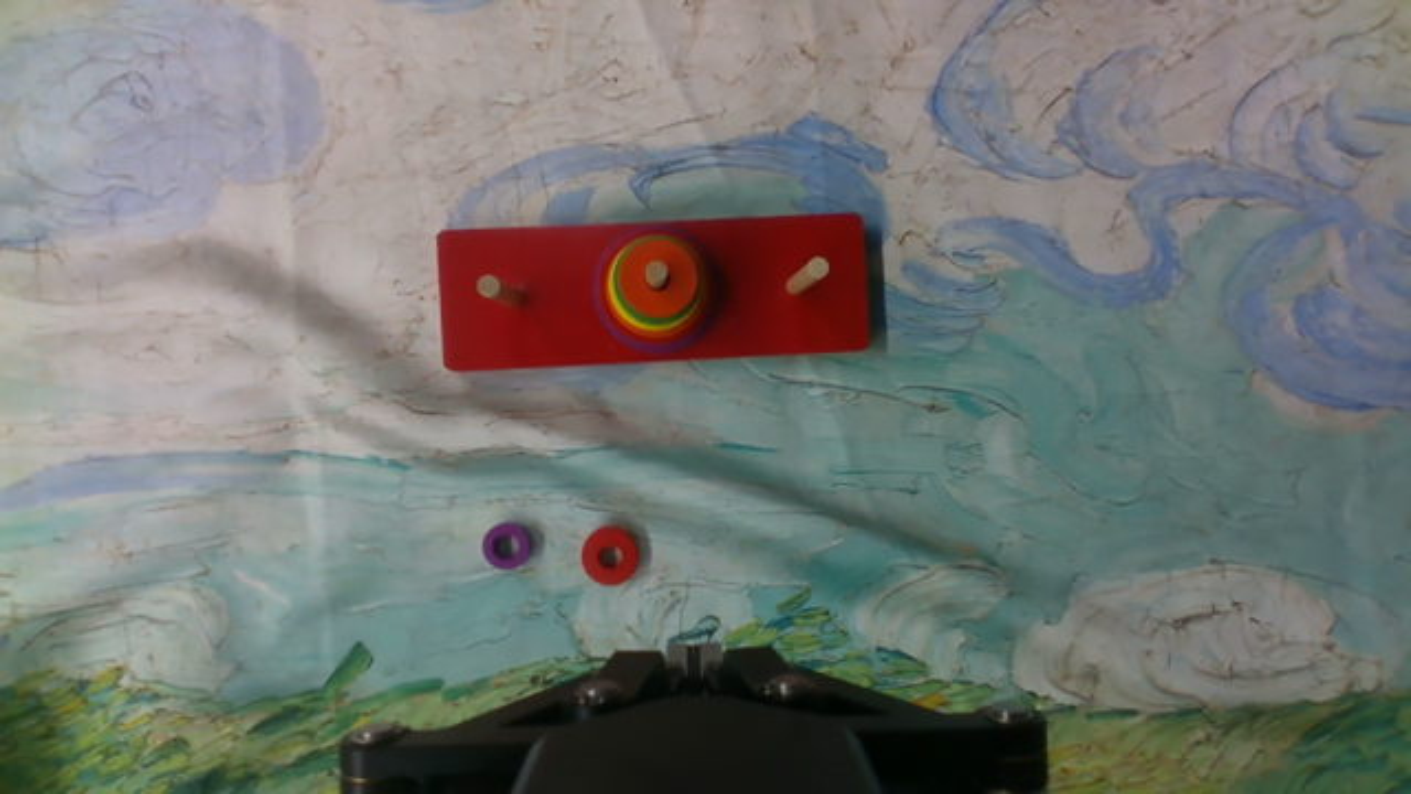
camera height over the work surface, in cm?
42.8 cm

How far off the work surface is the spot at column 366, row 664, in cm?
0.0 cm

